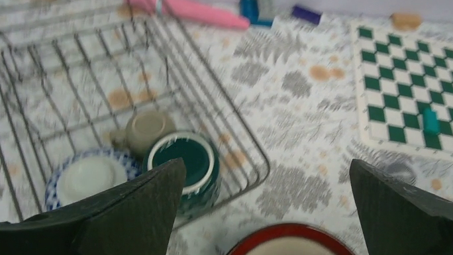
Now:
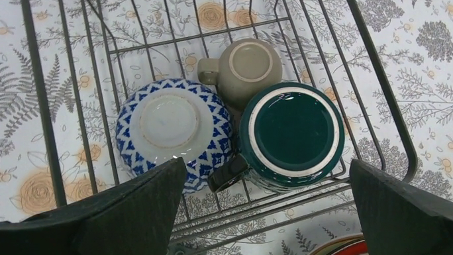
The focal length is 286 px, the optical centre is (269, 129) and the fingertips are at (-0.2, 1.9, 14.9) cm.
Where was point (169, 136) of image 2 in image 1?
[90, 189]
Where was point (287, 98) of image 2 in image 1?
[172, 142]
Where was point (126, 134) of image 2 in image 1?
[53, 196]
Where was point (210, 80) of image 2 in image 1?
[122, 145]
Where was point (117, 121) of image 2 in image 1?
[45, 191]
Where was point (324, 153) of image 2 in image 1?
[202, 175]
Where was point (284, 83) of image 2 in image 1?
[169, 133]
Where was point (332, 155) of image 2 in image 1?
[208, 177]
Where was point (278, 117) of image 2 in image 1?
[168, 156]
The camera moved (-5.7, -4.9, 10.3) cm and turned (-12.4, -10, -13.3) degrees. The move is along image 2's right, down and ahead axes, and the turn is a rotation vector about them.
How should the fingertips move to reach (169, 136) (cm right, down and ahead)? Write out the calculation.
Same point in image 1: (90, 189)
Lens distortion: small
Corrected for the turn = (90, 189) rotated by (12.4, 10, 13.3) degrees = (153, 91)
Disparity in y = 91 - 136 = -45 px
Pixels from centre = 91 - 129 = -38 px
Depth = (focal length * move down - pixels from centre * move ahead) / disparity = (286 * (-4.9) - (-38) * 10.3) / (-45) = (-1401.4 - (-391.4)) / (-45) = -1010 / (-45) = 22.4 cm
Right of the camera = (x - centre x) * depth / focal length = (169 - 269) * 22.4 / 286 = -7.8 cm
Down from the camera = (y - centre y) * depth / focal length = (136 - 129) * 22.4 / 286 = 0.5 cm
From the fingertips = (right, down, depth) - fingertips = (-7.8, 0.5, 22.4) - (-0.2, 1.9, 14.9) = (-7.6, -1.4, 7.5) cm
Between the fingers? no
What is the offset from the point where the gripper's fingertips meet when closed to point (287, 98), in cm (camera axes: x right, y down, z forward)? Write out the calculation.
Same point in image 1: (172, 142)
Lens distortion: small
Corrected for the turn = (172, 142) rotated by (12.4, 10, 13.3) degrees = (230, 64)
Disparity in x = 230 - 287 = -57 px
Pixels from centre = 230 - 269 = -39 px
Depth = (focal length * move right - pixels from centre * move ahead) / disparity = (286 * (-5.7) - (-39) * 10.3) / (-57) = (-1630.2 - (-401.7)) / (-57) = -1228.5 / (-57) = 21.6 cm
Right of the camera = (x - centre x) * depth / focal length = (287 - 269) * 21.6 / 286 = 1.4 cm
Down from the camera = (y - centre y) * depth / focal length = (98 - 129) * 21.6 / 286 = -2.3 cm
From the fingertips = (right, down, depth) - fingertips = (1.4, -2.3, 21.6) - (-0.2, 1.9, 14.9) = (1.6, -4.2, 6.7) cm
Between the fingers? no
